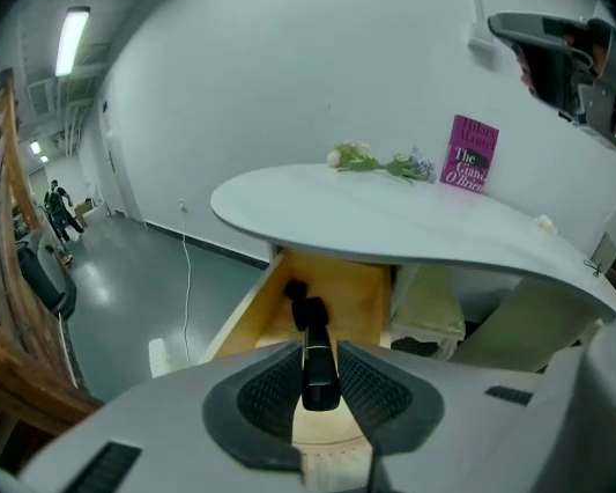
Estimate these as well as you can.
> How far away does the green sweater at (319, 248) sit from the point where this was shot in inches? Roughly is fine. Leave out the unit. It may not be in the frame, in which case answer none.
none
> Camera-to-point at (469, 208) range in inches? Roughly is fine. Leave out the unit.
11
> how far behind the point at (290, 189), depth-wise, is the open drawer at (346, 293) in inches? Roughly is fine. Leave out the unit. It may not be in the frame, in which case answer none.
3
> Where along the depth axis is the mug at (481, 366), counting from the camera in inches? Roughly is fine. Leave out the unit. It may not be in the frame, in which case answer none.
none
